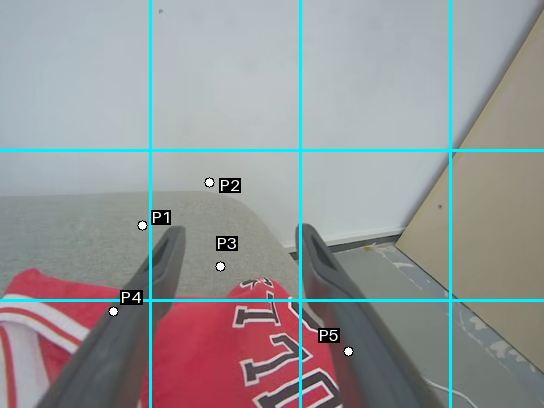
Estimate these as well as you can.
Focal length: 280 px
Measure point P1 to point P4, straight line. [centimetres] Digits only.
26.2
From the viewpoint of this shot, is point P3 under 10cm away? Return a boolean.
False
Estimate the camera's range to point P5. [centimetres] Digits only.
6.5
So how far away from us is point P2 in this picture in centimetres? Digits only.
53.0
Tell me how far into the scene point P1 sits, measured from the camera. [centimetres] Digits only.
30.5
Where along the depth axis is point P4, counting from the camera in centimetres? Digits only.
6.6
